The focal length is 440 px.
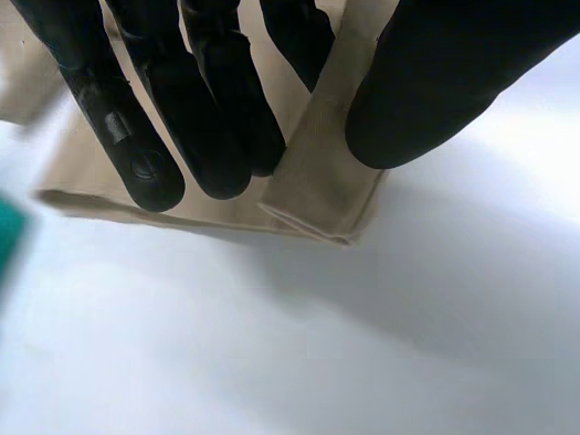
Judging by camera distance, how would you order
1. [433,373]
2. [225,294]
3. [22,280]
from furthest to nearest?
[22,280] > [225,294] > [433,373]

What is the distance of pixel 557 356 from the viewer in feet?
0.64

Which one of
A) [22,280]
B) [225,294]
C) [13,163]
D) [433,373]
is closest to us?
[433,373]

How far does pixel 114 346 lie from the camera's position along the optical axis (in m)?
0.25

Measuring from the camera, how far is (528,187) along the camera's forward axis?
22.2 centimetres

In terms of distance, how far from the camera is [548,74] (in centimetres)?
23.8

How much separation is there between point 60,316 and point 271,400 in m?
0.15

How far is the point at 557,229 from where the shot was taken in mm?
212

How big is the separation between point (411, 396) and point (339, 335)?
43 millimetres

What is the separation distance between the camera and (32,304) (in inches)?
10.98

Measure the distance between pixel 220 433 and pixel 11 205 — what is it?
0.23 metres

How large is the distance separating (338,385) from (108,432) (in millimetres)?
129

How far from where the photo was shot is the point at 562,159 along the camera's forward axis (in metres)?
0.22

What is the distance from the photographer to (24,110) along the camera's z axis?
13.87 inches

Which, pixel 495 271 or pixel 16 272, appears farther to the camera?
pixel 16 272

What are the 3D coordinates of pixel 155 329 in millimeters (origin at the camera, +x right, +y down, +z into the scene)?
(-77, 64, 246)

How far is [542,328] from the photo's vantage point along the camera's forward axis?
0.659 feet

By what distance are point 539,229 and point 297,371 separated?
138 millimetres

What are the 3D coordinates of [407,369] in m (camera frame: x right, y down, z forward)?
(0.055, 0.072, 0.209)

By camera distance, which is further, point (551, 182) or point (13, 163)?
point (13, 163)

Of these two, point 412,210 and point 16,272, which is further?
point 16,272

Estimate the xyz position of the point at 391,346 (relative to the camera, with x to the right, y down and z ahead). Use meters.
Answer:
(0.049, 0.062, 0.214)

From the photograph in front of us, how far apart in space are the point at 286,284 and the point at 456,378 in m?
0.09
